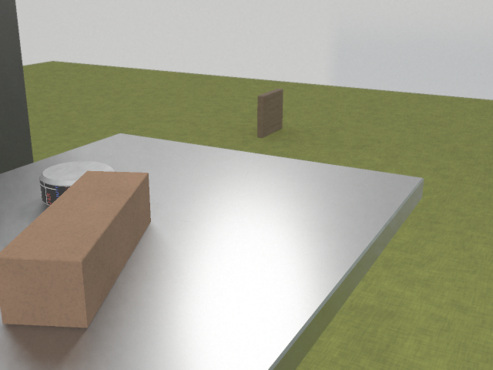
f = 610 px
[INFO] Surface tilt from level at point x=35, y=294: 90°
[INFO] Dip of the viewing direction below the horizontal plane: 19°
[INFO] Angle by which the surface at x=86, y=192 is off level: 0°
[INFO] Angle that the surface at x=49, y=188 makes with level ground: 90°
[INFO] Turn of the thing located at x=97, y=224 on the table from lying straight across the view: 85°
